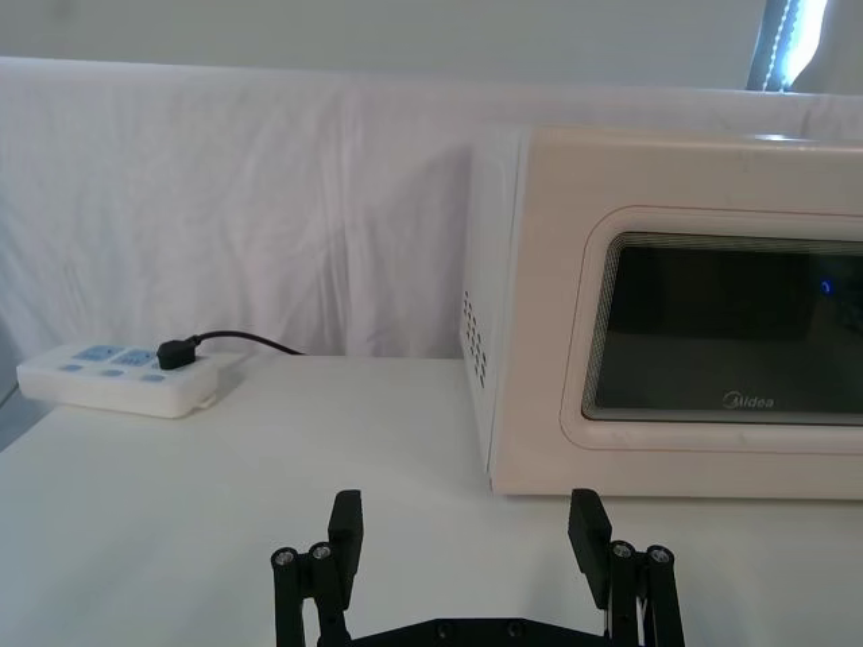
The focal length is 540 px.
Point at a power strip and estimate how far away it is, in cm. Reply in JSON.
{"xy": [117, 380], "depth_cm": 46.7}
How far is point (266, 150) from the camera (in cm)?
60.1
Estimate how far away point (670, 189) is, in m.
0.298
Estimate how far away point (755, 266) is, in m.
0.324
